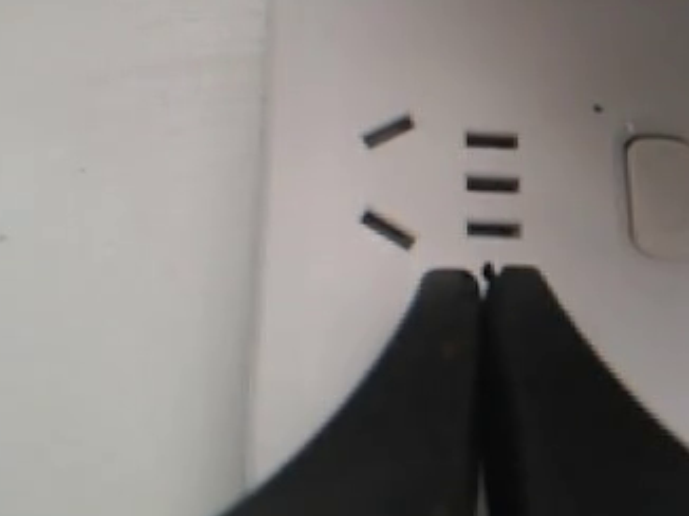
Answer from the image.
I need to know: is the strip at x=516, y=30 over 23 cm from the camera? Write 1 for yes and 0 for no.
0
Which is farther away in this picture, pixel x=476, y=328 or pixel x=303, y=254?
Pixel x=303, y=254
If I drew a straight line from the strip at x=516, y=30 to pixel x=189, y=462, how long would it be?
7.4 cm
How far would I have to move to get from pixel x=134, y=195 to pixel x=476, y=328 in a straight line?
7.1 cm
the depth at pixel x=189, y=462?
14.9 cm
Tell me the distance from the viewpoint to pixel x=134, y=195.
15.6 cm
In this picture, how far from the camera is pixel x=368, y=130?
14.1 cm
